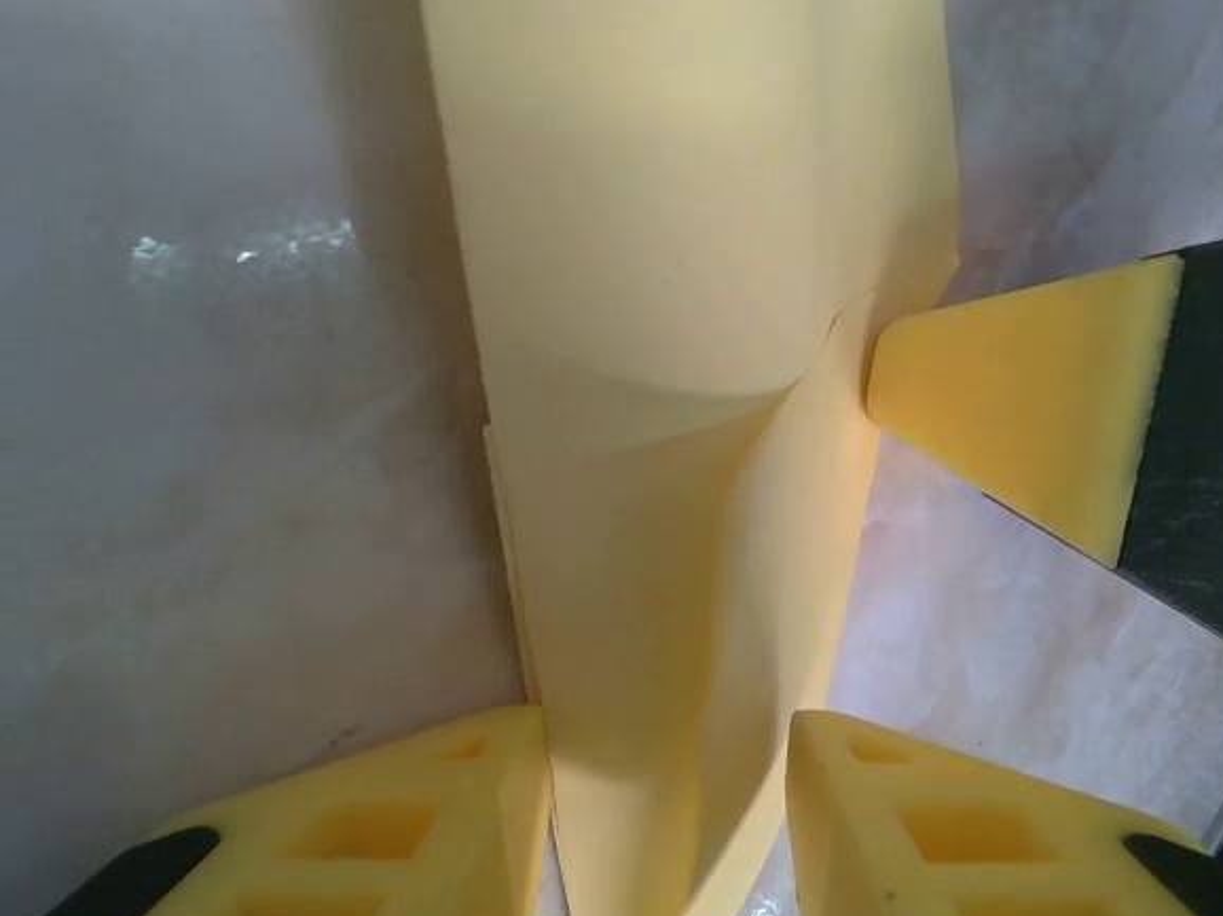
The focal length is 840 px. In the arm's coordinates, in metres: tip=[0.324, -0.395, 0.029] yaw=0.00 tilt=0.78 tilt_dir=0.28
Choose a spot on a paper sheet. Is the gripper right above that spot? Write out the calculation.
Paper sheet: pixel (699, 123)
Going straight down, the gripper lands at: (618, 713)
Offset right in the picture ≈ 0.013 m
Offset up in the picture ≈ 0.068 m
Picture right, in the arm's axes = (cos(yaw), sin(yaw)) = (cos(0.00), sin(0.00)) = (1.000, 0.000)
Picture up, in the arm's axes = (-sin(yaw), cos(yaw)) = (0.000, 1.000)
Move = offset right · picture right + offset up · picture up = 0.013 · (1.000, 0.000) + 0.068 · (0.000, 1.000) = (0.013, 0.068) m
Target = tip + move = (0.324, -0.395) + (0.013, 0.068) = (0.337, -0.327) m
Length of the move = √(0.013² + 0.068²) = 0.069 m
Lined up (within 0.02 m)? 0.069 ≥ 0.02, so no
